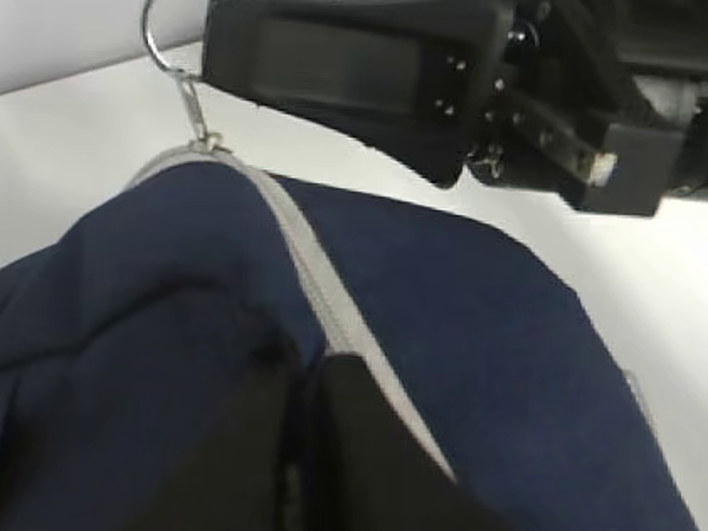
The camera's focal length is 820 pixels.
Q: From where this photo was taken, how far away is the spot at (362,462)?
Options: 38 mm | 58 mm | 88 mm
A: 88 mm
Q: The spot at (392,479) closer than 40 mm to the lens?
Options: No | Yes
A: No
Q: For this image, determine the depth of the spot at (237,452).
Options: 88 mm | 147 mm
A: 88 mm
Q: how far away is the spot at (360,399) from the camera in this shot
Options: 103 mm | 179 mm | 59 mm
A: 103 mm
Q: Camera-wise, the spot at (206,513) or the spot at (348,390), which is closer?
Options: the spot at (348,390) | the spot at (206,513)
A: the spot at (206,513)
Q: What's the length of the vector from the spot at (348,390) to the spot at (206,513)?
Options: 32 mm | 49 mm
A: 32 mm
